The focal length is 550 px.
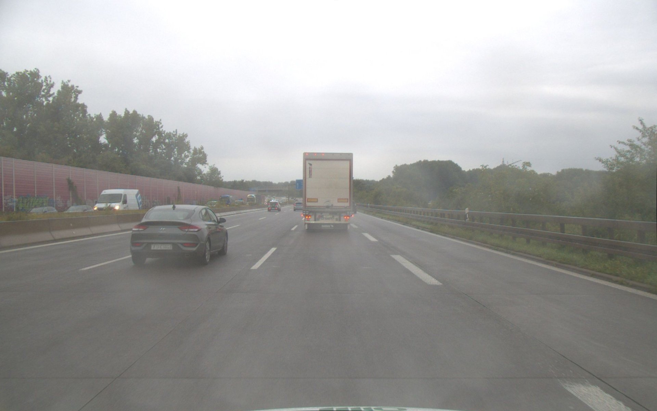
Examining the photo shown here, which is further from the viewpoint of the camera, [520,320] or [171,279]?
[171,279]

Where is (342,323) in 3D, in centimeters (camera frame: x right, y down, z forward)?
(11, 149, 709)

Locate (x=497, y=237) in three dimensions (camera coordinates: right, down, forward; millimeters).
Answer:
(6116, 1257, 20620)

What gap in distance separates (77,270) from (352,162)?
56.0 feet

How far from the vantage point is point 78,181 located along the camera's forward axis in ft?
233

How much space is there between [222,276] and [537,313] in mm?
6257

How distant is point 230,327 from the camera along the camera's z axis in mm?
6881

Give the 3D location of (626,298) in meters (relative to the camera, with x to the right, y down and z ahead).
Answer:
(4.81, 1.51, 9.09)

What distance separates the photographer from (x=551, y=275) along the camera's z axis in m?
12.3

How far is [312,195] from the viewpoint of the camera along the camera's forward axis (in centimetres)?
2775

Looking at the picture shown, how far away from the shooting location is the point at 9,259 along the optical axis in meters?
14.6

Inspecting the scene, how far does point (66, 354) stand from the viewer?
5.59 m

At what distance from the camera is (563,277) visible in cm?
1176

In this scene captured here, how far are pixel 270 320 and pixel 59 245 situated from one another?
49.4ft

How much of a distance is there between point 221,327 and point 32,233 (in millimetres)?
15777

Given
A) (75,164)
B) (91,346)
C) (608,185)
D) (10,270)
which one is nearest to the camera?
(91,346)

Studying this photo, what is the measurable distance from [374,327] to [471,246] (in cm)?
1349

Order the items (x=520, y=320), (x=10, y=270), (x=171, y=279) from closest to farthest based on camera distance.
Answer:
(x=520, y=320) < (x=171, y=279) < (x=10, y=270)

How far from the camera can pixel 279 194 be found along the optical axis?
27532 mm

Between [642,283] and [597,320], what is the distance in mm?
3921

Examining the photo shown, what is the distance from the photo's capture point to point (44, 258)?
597 inches

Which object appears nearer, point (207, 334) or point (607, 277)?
point (207, 334)

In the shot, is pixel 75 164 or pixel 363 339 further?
pixel 75 164
